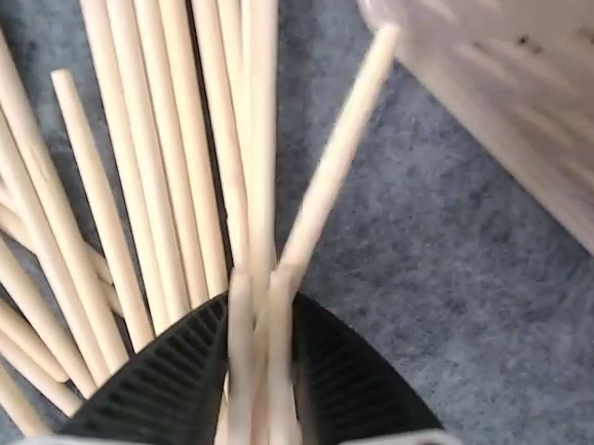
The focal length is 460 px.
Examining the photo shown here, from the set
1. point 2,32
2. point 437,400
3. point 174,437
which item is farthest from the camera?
point 437,400

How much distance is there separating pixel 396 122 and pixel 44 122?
84 millimetres

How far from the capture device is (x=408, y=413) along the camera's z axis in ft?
0.279

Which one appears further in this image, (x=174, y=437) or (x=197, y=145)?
(x=197, y=145)

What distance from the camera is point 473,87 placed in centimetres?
9.8

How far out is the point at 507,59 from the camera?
2.86 inches

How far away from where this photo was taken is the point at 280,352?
0.112m

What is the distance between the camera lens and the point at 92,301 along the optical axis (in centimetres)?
11.9

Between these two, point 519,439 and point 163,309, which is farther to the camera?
point 519,439

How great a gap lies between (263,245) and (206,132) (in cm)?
3.0

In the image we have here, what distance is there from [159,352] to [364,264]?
0.057 m

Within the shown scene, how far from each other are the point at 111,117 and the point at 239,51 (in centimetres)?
3.3

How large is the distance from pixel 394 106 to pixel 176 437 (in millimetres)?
85

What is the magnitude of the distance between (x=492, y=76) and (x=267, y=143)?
0.160 ft

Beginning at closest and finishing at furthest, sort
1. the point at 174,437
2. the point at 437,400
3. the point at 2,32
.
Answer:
the point at 174,437 → the point at 2,32 → the point at 437,400

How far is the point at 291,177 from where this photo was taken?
0.117 m

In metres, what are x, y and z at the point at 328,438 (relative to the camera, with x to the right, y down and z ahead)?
(0.006, 0.038, 0.081)

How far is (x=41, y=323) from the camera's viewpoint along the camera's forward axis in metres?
0.122

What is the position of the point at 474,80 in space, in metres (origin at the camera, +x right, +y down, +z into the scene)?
(0.036, -0.029, 0.094)

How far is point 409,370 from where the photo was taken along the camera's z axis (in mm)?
137

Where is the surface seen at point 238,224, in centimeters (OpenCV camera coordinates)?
(-1.4, 0.0, 11.3)

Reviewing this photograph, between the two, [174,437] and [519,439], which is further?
[519,439]

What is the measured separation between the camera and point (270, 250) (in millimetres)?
112
